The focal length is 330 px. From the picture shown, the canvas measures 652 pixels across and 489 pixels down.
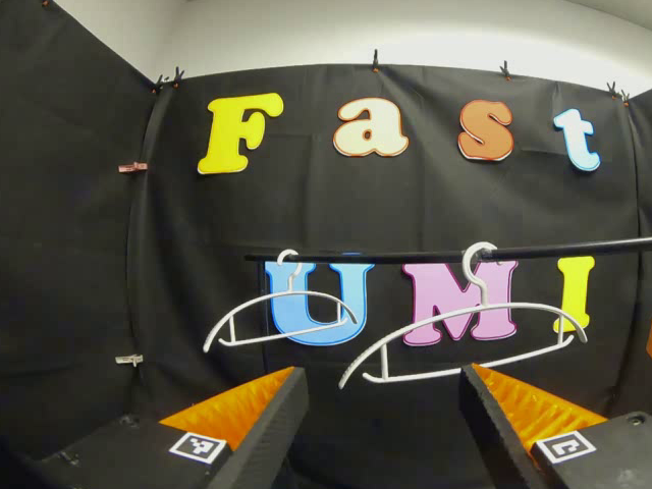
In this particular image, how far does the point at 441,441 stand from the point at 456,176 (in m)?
1.00

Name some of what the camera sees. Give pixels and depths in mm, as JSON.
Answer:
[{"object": "black rail", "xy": [547, 251], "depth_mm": 321}]

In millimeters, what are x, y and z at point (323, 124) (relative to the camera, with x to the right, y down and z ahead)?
(-19, -439, 995)

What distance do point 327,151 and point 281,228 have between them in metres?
0.31

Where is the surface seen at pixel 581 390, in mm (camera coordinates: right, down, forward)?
(865, 636, 786)

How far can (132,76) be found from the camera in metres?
0.93

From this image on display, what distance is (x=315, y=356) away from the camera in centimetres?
93.4

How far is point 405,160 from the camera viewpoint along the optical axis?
0.95 m

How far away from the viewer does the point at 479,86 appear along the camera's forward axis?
93.1cm

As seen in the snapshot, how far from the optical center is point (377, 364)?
2.990ft

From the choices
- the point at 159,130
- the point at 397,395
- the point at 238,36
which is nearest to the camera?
the point at 397,395

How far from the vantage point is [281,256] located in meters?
0.65

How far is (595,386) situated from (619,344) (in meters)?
0.20

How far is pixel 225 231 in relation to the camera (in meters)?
1.00

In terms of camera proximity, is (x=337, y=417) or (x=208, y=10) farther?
(x=208, y=10)

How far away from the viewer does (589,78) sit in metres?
0.89

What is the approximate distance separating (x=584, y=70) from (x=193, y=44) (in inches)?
82.24

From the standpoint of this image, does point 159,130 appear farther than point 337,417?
Yes
